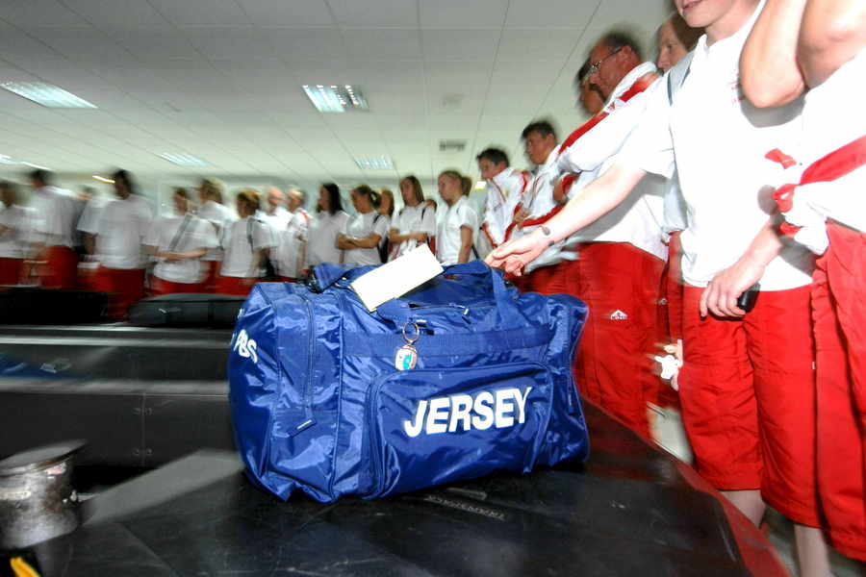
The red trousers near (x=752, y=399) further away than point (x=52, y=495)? yes
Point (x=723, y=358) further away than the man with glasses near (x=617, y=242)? no
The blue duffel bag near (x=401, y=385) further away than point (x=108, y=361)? no
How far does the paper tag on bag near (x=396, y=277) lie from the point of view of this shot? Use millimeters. 1175 millimeters
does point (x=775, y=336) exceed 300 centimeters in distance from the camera no
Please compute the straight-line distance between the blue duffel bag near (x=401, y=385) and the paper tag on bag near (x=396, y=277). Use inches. 8.4 inches
